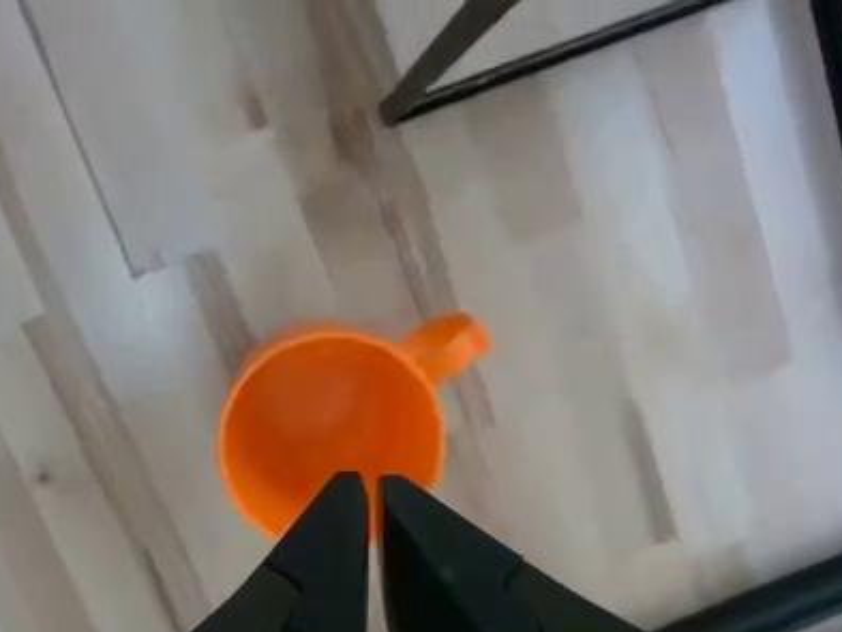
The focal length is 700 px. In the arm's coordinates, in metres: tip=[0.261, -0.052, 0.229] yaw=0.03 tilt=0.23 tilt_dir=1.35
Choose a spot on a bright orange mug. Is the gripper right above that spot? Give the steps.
Bright orange mug: at (331, 408)
Where the gripper would land: (315, 356)
Error right in the image ≈ 0.008 m
Error up in the image ≈ -0.026 m
Image right, in the arm's axes = (cos(yaw), sin(yaw)) = (cos(0.03), sin(0.03)) = (1.000, 0.030)
Image up, in the arm's axes = (-sin(yaw), cos(yaw)) = (-0.030, 1.000)
Move = error right × image right + error up × image up = 0.008 × (1.000, 0.030) + (-0.026) × (-0.030, 1.000) = (0.009, -0.026) m
New position = tip + move = (0.261, -0.052) + (0.009, -0.026) = (0.270, -0.078) m
Length of the move = √(0.009² + (-0.026)²) = 0.028 m
Lined up (within 0.02 m)? 0.028 ≥ 0.02, so no
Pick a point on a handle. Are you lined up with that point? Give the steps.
Handle: at (448, 341)
Where the gripper would land: (315, 356)
Error right in the image ≈ 0.049 m
Error up in the image ≈ 0.012 m
Image right, in the arm's axes = (cos(yaw), sin(yaw)) = (cos(0.03), sin(0.03)) = (1.000, 0.030)
Image up, in the arm's axes = (-sin(yaw), cos(yaw)) = (-0.030, 1.000)
Move = error right × image right + error up × image up = 0.049 × (1.000, 0.030) + 0.012 × (-0.030, 1.000) = (0.049, 0.013) m
New position = tip + move = (0.261, -0.052) + (0.049, 0.013) = (0.310, -0.039) m
Length of the move = √(0.049² + 0.013²) = 0.051 m
Lined up (within 0.02 m)? 0.051 ≥ 0.02, so no
